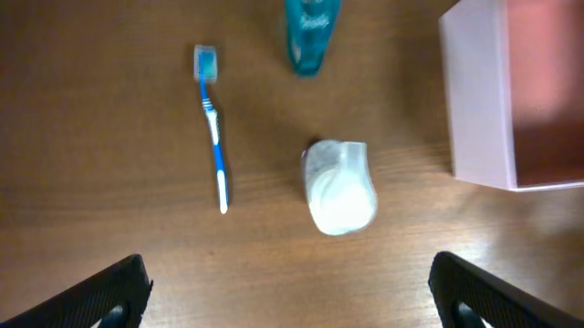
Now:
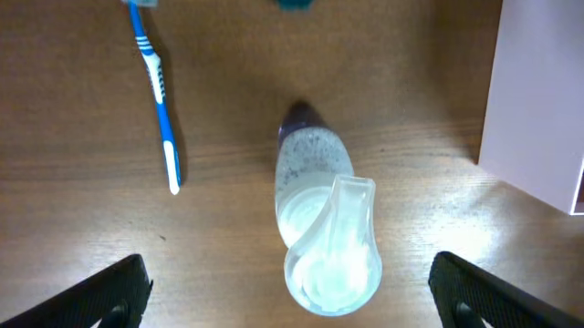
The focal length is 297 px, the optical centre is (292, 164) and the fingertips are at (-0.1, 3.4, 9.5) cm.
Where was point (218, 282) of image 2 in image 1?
[255, 293]
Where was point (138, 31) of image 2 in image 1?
[203, 96]
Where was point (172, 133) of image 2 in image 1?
[224, 165]
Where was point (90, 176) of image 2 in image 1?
[159, 203]
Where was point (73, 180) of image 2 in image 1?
[146, 207]
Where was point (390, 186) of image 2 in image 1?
[389, 198]
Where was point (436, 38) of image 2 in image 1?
[405, 89]
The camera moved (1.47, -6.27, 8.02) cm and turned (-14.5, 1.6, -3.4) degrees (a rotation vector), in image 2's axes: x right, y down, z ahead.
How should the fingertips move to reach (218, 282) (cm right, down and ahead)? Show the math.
Match in image 1: (255, 293)
Lens distortion: small
Corrected for the turn = (255, 293) rotated by (14.5, -1.6, 3.4) degrees = (244, 209)
Disparity in y = 209 − 282 = -73 px
Pixels from centre = 209 − 164 = 45 px
Depth = (focal length × move down − pixels from centre × move ahead) / disparity = (297 × (-6.27) − 45 × 8.02) / (-73) = (-1862.19 − 360.9) / (-73) = -2223.09 / (-73) = 30.5 cm
Right of the camera = (x − centre x) × depth / focal length = (218 − 292) × 30.5 / 297 = -7.6 cm
Down from the camera = (y − centre y) × depth / focal length = (282 − 164) × 30.5 / 297 = 12.1 cm
From the fingertips = (right, down, depth) − fingertips = (-7.6, 12.1, 30.5) − (-0.1, 3.4, 9.5) = (-7.5, 8.7, 21.0) cm
Would closing now pinch that exact spot? no
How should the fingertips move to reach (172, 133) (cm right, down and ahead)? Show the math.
Match in image 1: (224, 165)
Lens distortion: small
Corrected for the turn = (224, 165) rotated by (14.5, -1.6, 3.4) degrees = (215, 83)
Disparity in y = 83 − 133 = -50 px
Pixels from centre = 83 − 164 = -81 px
Depth = (focal length × move down − pixels from centre × move ahead) / disparity = (297 × (-6.27) − (-81) × 8.02) / (-50) = (-1862.19 − (-649.62)) / (-50) = -1212.57 / (-50) = 24.3 cm
Right of the camera = (x − centre x) × depth / focal length = (172 − 292) × 24.3 / 297 = -9.8 cm
Down from the camera = (y − centre y) × depth / focal length = (133 − 164) × 24.3 / 297 = -2.5 cm
From the fingertips = (right, down, depth) − fingertips = (-9.8, -2.5, 24.3) − (-0.1, 3.4, 9.5) = (-9.7, -5.9, 14.8) cm
Would closing now pinch that exact spot? no
